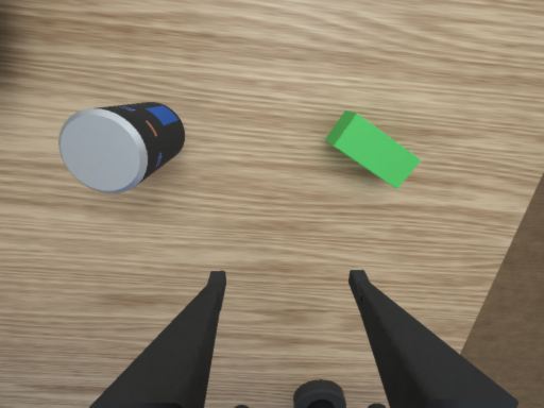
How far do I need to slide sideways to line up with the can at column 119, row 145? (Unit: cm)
12.1 centimeters left

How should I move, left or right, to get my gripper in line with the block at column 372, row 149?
right

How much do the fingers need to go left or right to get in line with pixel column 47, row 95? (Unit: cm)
25.1 centimeters left

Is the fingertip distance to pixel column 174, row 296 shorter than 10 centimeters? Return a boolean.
false

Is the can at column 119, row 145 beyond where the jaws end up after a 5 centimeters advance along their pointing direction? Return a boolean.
true

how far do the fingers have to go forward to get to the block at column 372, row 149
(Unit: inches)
approximately 6.7 inches

